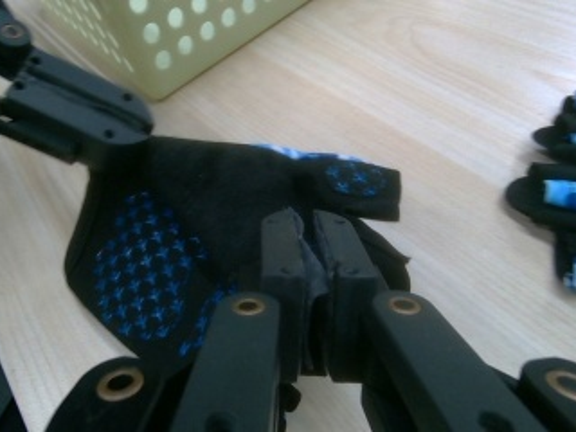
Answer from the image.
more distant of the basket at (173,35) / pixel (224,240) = basket at (173,35)
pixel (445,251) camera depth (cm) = 15
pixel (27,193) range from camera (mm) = 194
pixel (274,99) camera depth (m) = 0.21
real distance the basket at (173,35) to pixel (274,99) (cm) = 6
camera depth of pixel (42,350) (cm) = 15
